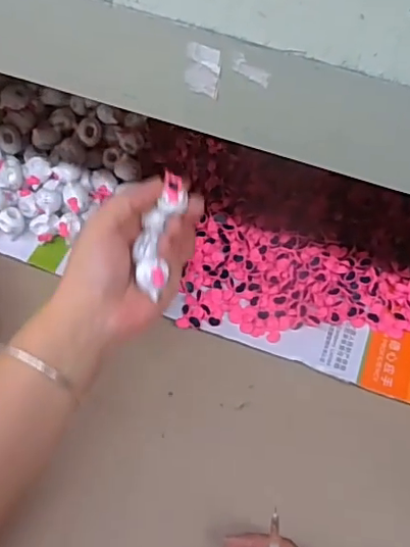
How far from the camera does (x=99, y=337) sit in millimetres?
370

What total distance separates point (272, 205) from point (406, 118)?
14.3 cm

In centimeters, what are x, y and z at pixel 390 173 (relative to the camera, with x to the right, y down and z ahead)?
(13.9, -7.4, 42.4)

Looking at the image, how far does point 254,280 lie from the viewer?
0.489 meters

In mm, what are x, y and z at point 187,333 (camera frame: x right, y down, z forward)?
(-13, 49, 467)

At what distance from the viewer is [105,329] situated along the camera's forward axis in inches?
14.62

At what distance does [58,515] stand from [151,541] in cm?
6.6

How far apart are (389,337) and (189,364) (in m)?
0.167

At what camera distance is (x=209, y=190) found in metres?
0.519

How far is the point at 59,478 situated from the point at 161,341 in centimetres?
12.5

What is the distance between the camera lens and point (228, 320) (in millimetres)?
472

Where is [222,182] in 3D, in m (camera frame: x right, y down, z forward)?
(0.017, -0.081, 0.518)

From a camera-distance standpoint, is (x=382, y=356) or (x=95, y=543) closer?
(x=95, y=543)

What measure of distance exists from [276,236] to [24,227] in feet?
0.711

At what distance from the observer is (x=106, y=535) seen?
396mm

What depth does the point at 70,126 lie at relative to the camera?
0.534 metres

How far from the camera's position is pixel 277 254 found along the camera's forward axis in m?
0.492

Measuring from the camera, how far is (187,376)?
45.7 cm

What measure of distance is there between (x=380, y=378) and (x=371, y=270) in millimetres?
91
